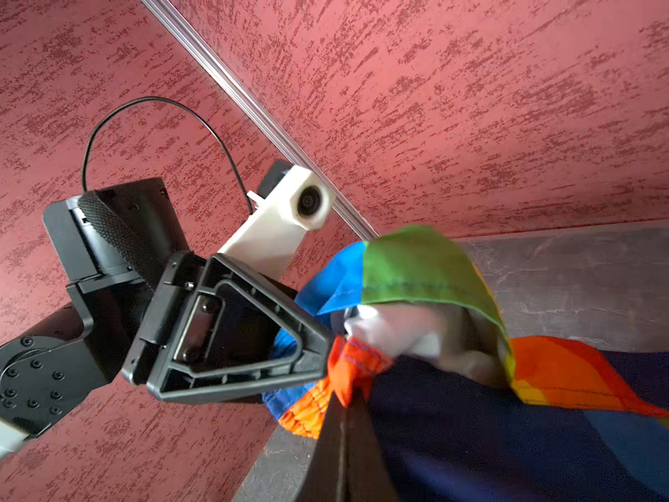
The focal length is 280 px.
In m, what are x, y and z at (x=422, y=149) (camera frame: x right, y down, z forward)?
(0.162, -0.175, 0.508)

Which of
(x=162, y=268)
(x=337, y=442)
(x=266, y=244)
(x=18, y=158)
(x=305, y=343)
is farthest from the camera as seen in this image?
(x=18, y=158)

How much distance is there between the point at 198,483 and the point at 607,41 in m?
0.967

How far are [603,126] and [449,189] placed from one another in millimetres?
244

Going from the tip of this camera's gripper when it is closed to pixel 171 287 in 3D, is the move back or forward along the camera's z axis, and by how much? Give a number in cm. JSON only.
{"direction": "forward", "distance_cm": 5.3}

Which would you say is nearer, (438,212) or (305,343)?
(305,343)

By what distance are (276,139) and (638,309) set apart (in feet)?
2.406

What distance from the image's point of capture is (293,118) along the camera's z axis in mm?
672

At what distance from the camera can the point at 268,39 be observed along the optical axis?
0.524 m

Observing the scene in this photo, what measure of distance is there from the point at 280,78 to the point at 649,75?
562mm

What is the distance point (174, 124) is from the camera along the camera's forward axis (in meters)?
0.644

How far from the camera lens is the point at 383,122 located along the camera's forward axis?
51.4 cm

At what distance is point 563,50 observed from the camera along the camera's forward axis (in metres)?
0.290

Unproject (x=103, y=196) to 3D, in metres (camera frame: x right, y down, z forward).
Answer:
(-0.144, -0.032, 0.180)

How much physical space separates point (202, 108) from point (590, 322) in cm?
81.4

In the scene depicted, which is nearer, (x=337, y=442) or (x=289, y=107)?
(x=337, y=442)

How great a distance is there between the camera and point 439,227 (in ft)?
2.168

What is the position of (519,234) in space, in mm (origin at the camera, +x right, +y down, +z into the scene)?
(335, -29, 497)

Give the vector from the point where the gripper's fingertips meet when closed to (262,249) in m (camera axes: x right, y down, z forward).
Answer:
(-0.045, -0.049, 0.076)

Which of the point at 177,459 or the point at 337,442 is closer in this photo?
the point at 337,442

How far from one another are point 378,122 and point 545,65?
26.5 centimetres

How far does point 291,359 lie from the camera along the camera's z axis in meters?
0.113

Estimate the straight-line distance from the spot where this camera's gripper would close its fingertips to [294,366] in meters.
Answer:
0.026

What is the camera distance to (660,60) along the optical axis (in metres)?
0.255

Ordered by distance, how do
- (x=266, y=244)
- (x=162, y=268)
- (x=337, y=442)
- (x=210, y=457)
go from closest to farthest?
(x=337, y=442) → (x=266, y=244) → (x=162, y=268) → (x=210, y=457)

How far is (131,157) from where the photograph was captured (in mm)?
606

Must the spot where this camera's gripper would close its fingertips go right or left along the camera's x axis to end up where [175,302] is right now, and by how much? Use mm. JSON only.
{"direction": "left", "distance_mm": 83}
